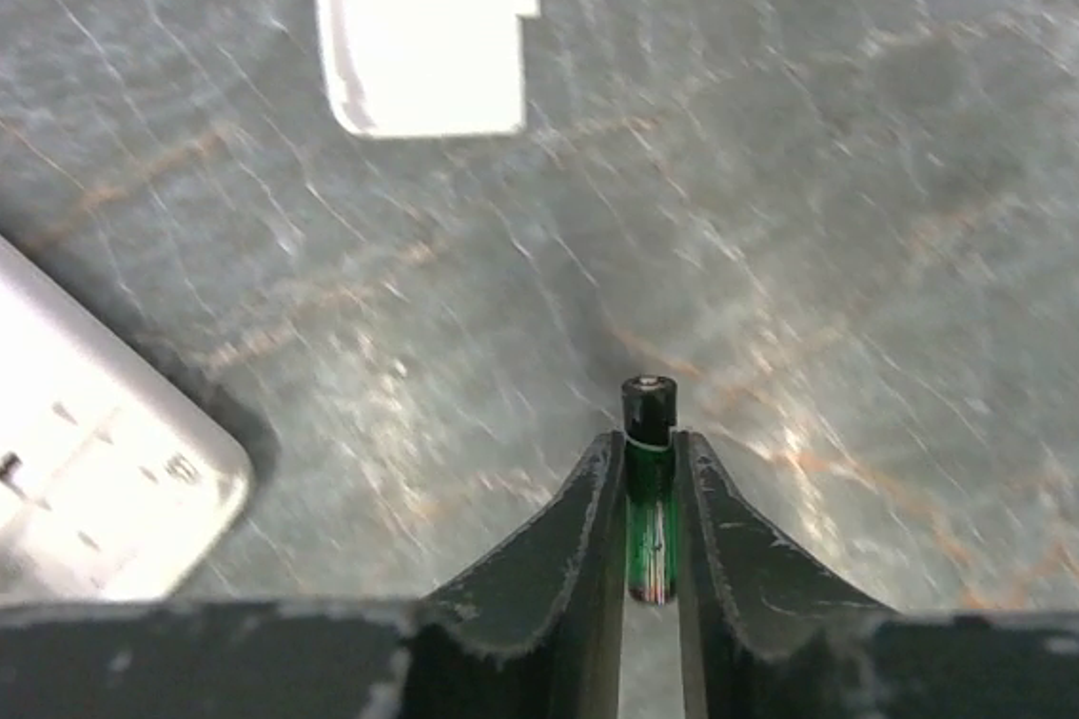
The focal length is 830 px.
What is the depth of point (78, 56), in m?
0.155
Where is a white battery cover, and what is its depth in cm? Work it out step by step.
Position in the image: (419, 18)
Edges: (316, 16), (539, 16)
Apparent span = 539 − 316 = 223 px
Real span ≈ 4.2 cm
Depth = focal length × real span ÷ apparent span = 830 × 4.2 ÷ 223 = 15.6 cm
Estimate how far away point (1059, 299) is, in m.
0.173
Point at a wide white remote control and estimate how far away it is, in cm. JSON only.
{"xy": [10, 446], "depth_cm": 14.4}
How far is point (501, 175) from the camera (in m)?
0.163
